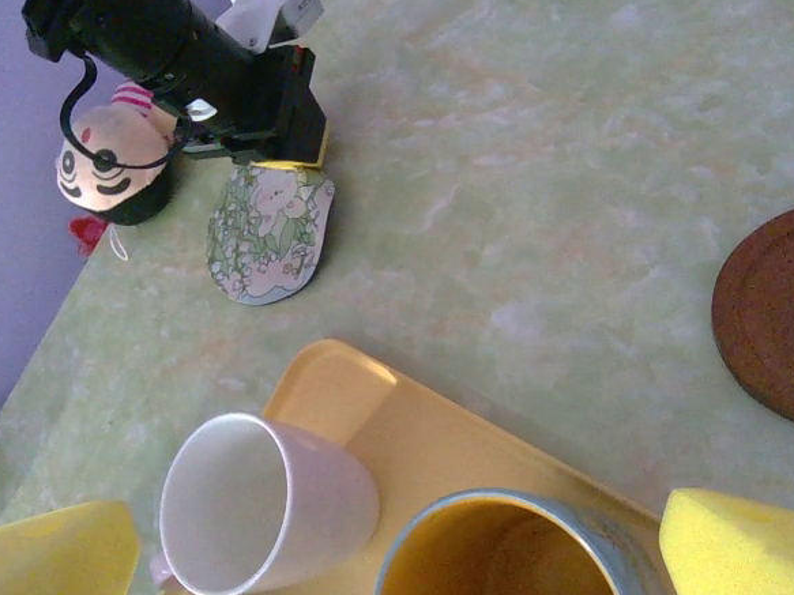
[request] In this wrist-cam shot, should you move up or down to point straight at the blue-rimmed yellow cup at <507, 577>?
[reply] down
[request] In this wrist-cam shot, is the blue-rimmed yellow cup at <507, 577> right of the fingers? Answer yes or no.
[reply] yes
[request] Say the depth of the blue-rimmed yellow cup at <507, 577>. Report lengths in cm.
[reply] 25.9 cm
